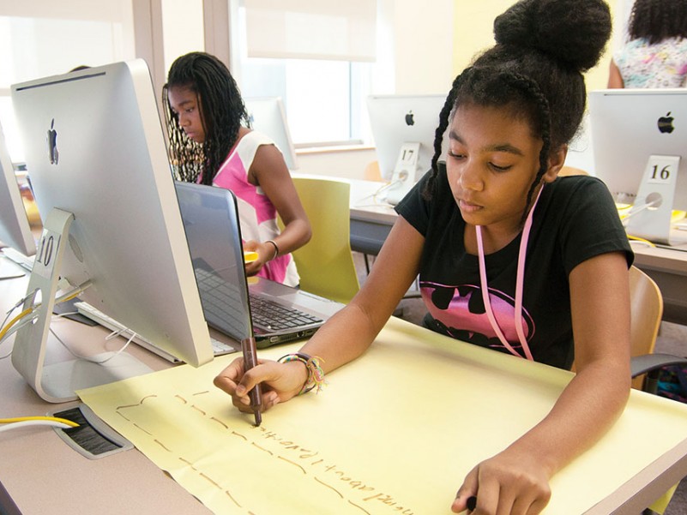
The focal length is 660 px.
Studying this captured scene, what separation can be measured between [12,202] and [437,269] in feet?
2.95

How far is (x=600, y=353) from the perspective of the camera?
876 mm

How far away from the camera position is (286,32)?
4244 millimetres

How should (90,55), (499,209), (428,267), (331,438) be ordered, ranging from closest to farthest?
(331,438) → (499,209) → (428,267) → (90,55)

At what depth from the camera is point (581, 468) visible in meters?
0.72

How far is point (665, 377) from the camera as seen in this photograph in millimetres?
2331

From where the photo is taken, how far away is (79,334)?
1170 millimetres

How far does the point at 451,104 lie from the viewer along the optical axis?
1067mm

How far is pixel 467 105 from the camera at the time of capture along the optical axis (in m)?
0.99

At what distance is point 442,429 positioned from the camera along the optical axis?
81 cm

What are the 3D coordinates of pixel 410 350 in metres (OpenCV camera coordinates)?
(0.11, 0.15, 1.07)

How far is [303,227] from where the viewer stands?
185 cm

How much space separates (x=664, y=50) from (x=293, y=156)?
1721mm

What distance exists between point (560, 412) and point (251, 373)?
38cm

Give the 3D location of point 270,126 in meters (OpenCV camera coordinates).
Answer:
(-0.33, -0.59, 2.96)

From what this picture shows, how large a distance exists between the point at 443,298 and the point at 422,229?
0.13m

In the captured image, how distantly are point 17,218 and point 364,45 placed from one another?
3724mm

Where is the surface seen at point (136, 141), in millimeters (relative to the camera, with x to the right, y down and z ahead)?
(-223, -125, 699)

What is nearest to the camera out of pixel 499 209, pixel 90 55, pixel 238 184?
pixel 499 209

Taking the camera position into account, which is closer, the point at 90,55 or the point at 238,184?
the point at 238,184

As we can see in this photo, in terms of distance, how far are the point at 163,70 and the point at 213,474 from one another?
3.44 m

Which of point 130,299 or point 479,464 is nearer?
point 479,464

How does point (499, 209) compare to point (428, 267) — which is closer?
point (499, 209)
